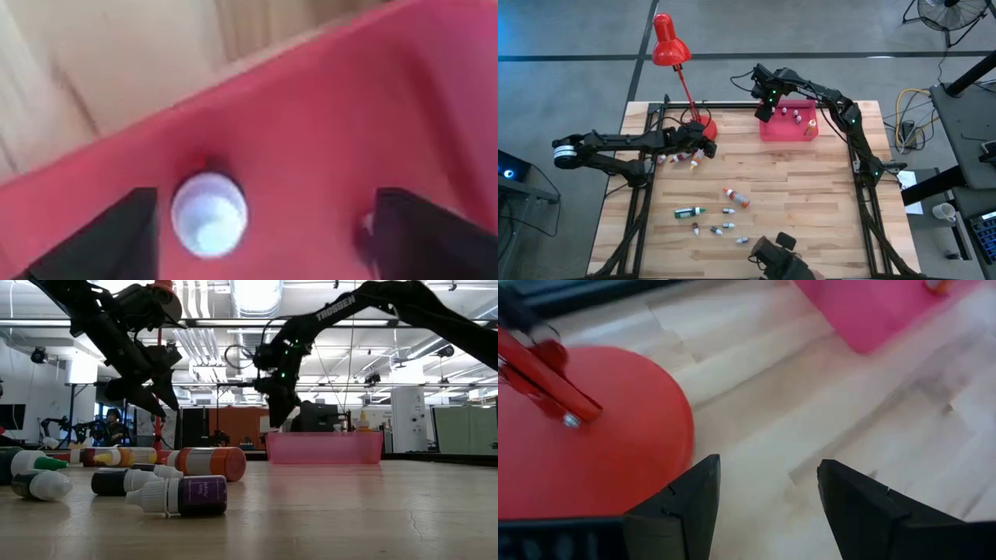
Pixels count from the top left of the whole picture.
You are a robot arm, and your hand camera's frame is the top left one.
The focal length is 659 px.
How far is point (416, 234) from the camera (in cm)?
9.4
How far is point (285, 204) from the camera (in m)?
0.189
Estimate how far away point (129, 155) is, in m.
0.186
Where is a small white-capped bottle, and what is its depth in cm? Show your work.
Position in the image: (206, 214)
Endpoints: (210, 171), (210, 258)
Size in pixels = 258 - 171 = 87 px
Real size ≈ 2.0 cm
Depth = focal length · real size / size in pixels = 659 · 2.0 / 87 = 15.1 cm
